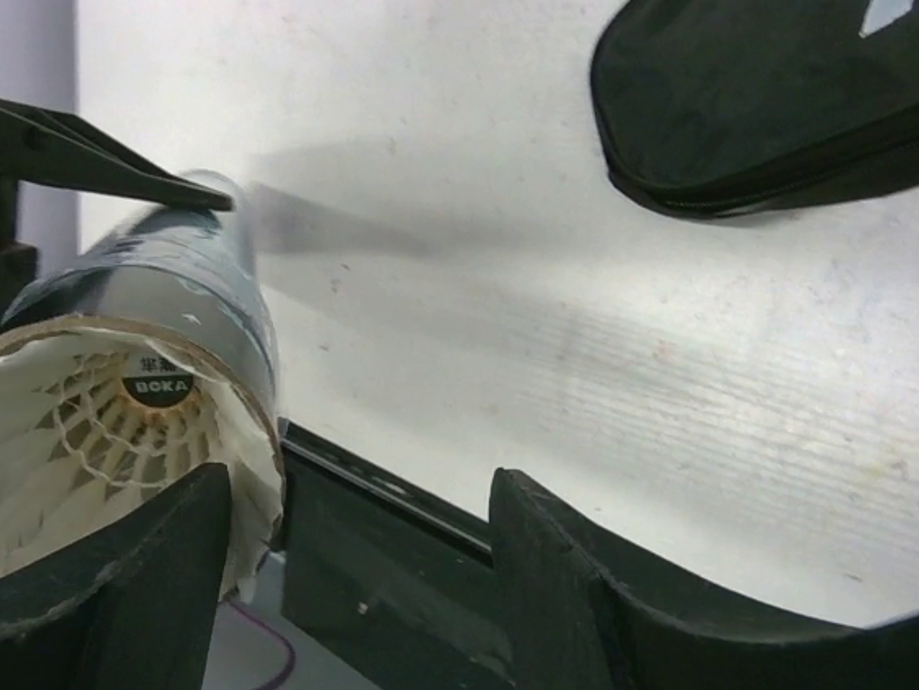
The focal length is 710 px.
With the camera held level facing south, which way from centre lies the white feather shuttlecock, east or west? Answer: East
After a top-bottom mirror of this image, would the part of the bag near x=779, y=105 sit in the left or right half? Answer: Right
